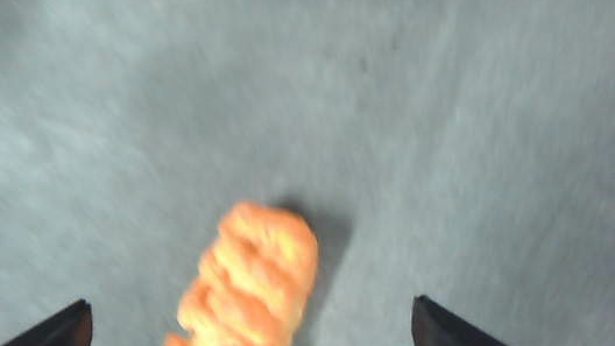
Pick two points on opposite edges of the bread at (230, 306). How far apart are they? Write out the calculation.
Physical size ≈ 5.8 cm
Edge pixels: (189, 289), (292, 332)
Size in pixels = √((292 - 189)² + (332 - 289)²) = 112 px
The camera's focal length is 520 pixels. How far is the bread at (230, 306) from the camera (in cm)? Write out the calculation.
Distance from the camera = focal length · physical size / size in pixels = 520 · 5.8 / 112 = 26.9 cm
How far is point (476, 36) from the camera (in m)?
0.29
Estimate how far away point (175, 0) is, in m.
0.39
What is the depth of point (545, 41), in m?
0.28
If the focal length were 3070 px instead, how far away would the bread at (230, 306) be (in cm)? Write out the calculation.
Distance from the camera = focal length · physical size / size in pixels = 3070 · 5.8 / 112 = 159.0 cm
